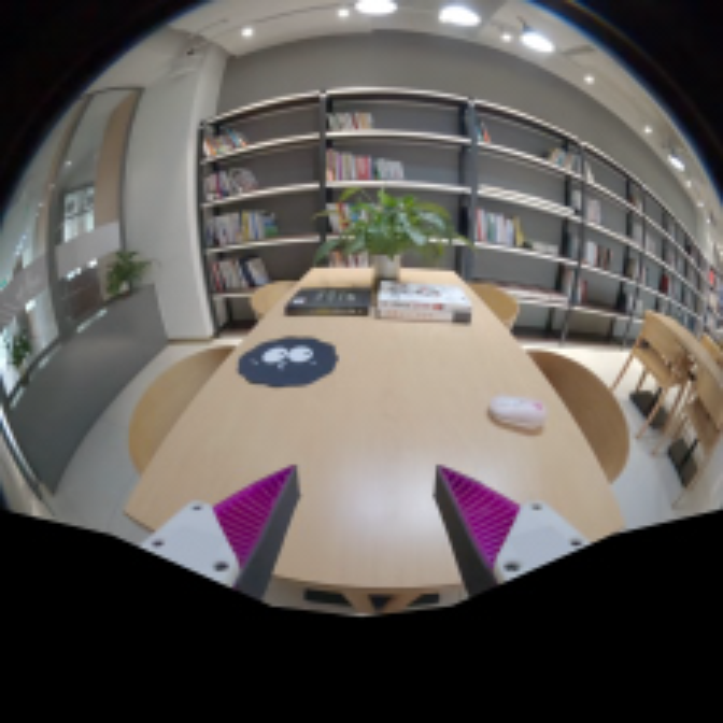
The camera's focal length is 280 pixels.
sensor-to-spot at pixel (153, 350) distance = 2.20 meters.
the spot at pixel (447, 395) camera depth = 0.48 meters.
the spot at pixel (330, 243)–the spot at pixel (447, 395) distance = 0.66 meters.
the spot at pixel (456, 166) → the spot at pixel (314, 566) length = 2.57 meters.
depth at the spot at pixel (314, 566) = 0.23 meters.
Distance (the spot at pixel (437, 311), the spot at pixel (601, 359)) = 2.56 meters.
range to the spot at pixel (330, 243) = 0.89 meters.
